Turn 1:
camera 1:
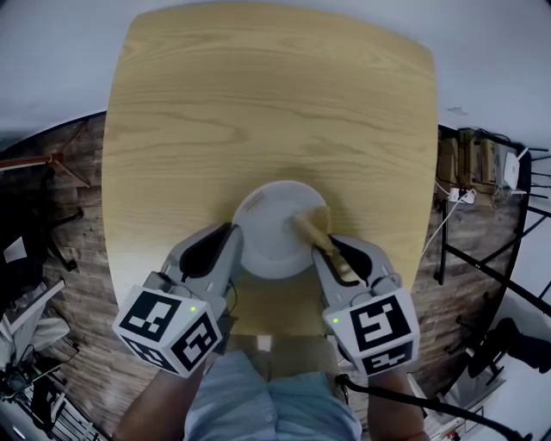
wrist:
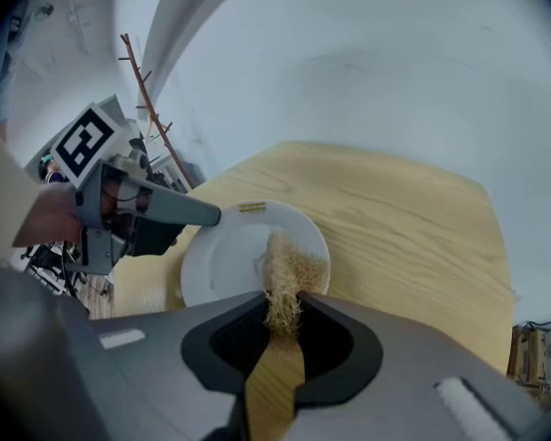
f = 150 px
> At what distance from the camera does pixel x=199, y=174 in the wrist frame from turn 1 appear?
150.8cm, roughly.
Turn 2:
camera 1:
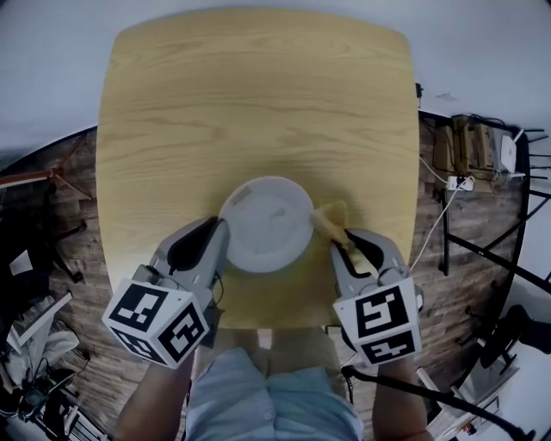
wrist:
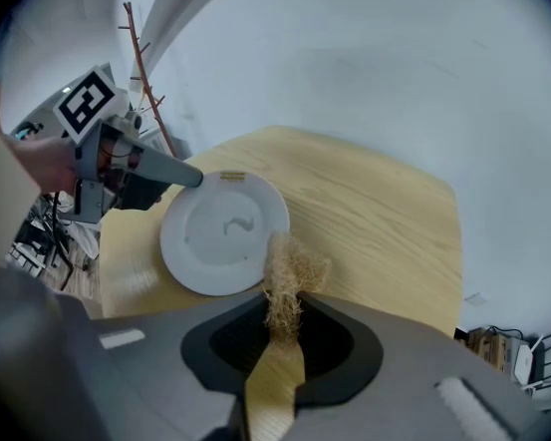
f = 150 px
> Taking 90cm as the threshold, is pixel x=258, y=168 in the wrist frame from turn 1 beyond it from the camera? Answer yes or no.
No.
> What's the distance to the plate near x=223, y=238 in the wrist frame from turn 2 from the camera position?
It's roughly 17.4cm from the lens.
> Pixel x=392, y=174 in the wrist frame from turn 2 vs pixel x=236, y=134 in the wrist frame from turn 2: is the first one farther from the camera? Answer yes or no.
No.
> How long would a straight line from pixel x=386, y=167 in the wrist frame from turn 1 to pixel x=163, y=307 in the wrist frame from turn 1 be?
My estimate is 43.4cm.
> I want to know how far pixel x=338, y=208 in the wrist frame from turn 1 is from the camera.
Maybe 20.2cm.
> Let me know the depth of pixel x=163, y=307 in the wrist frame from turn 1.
Estimated at 15.2cm.
